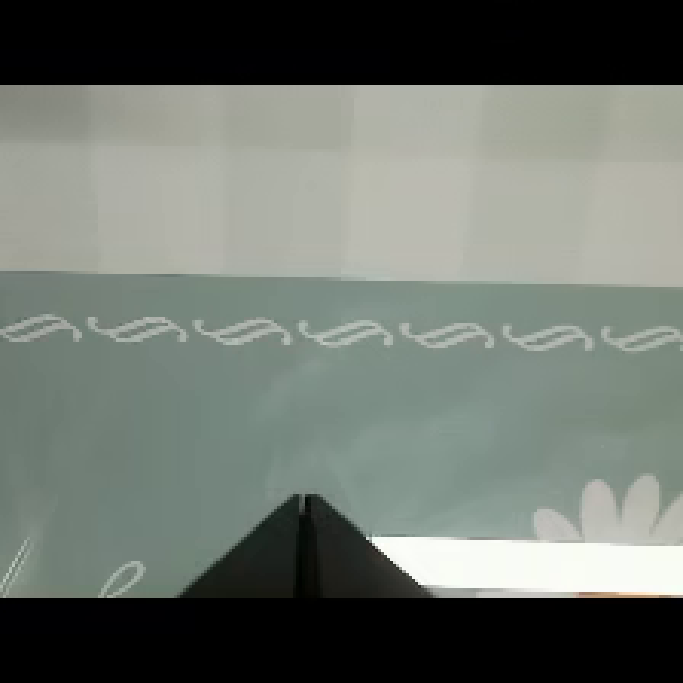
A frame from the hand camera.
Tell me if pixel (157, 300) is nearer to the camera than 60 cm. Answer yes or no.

yes

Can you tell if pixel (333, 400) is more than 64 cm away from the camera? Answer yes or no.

no

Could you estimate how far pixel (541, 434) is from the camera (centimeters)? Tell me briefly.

Depth: 26.5 cm.

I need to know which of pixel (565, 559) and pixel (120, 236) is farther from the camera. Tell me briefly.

Pixel (565, 559), I'd say.

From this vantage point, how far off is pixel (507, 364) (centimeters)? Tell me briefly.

About 25.4 cm.

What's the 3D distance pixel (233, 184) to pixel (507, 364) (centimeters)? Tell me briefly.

My estimate is 11.6 cm.

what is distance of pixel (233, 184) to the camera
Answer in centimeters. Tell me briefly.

About 22.6 cm from the camera.

